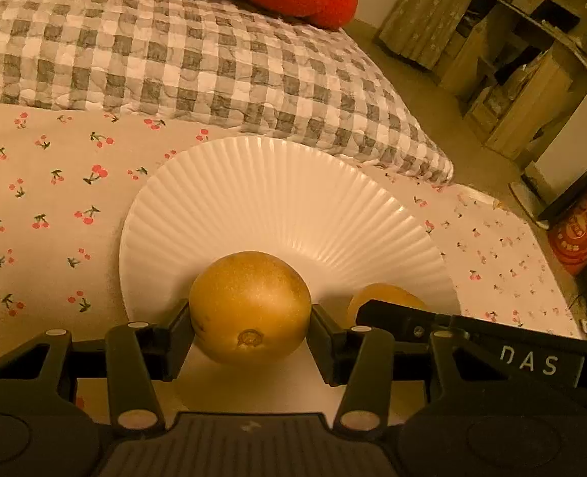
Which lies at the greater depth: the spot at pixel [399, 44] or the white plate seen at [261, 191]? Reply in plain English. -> Measured from the camera, the farther of the spot at pixel [399, 44] and the white plate seen at [261, 191] is the spot at pixel [399, 44].
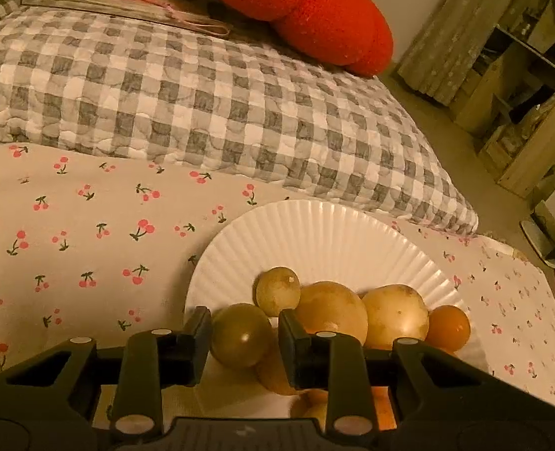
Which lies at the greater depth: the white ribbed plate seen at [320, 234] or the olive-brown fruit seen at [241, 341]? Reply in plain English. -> Measured from the camera, the farther of the white ribbed plate seen at [320, 234] and the olive-brown fruit seen at [241, 341] is the white ribbed plate.
